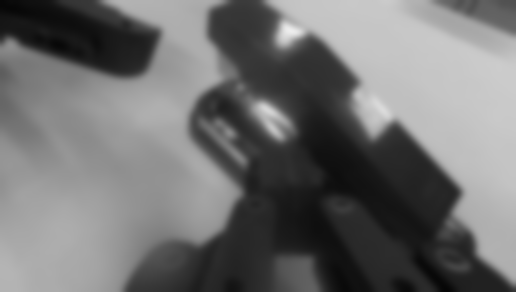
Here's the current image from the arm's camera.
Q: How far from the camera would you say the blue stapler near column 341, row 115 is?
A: 8.5cm
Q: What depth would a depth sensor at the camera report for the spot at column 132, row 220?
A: 10.9cm
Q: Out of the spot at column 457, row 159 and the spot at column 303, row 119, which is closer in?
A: the spot at column 303, row 119
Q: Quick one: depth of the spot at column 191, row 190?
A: 11.9cm
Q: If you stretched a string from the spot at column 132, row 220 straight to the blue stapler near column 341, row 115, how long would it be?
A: 9.2cm
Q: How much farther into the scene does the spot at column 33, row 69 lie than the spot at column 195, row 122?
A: 3.1cm
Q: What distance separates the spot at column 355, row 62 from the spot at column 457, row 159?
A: 8.7cm
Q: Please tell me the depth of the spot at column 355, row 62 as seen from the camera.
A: 18.2cm
